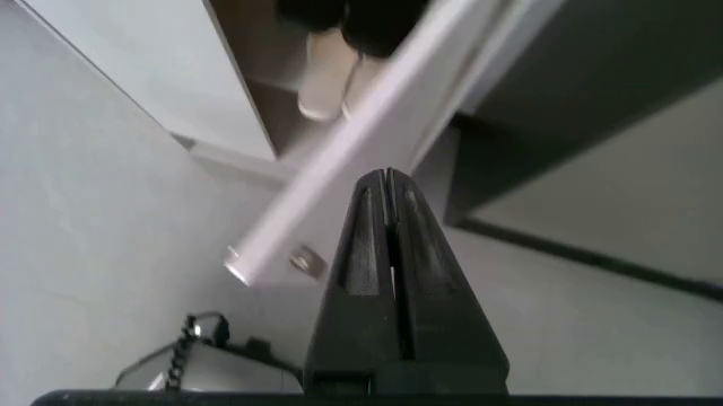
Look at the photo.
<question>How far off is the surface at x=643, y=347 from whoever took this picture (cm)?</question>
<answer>Somewhere near 100.6 cm.</answer>
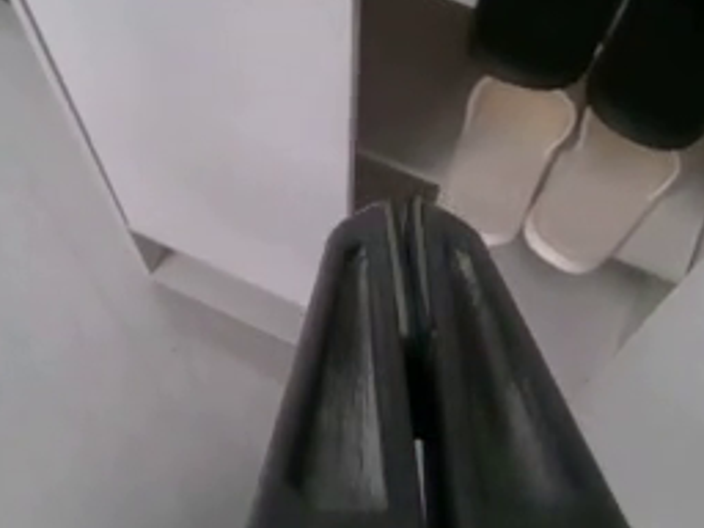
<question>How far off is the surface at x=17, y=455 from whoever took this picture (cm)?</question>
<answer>Somewhere near 104.9 cm.</answer>
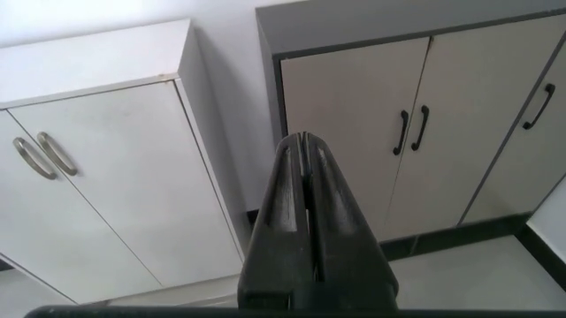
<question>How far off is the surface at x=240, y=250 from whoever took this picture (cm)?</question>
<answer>Somewhere near 93.6 cm.</answer>
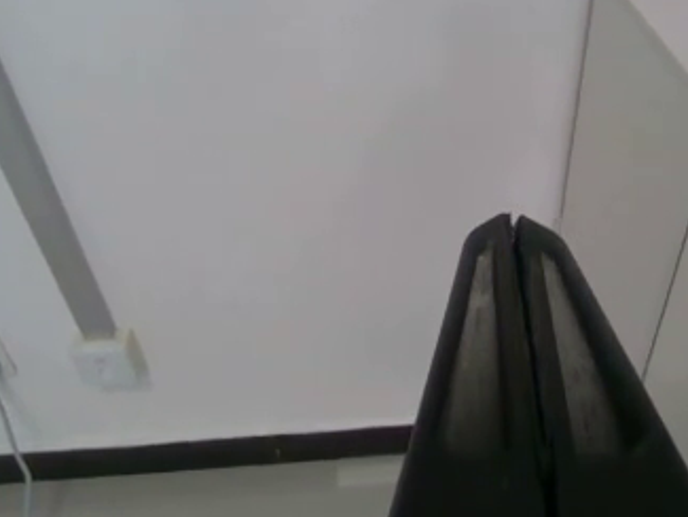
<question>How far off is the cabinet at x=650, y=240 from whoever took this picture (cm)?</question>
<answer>Somewhere near 52.1 cm.</answer>
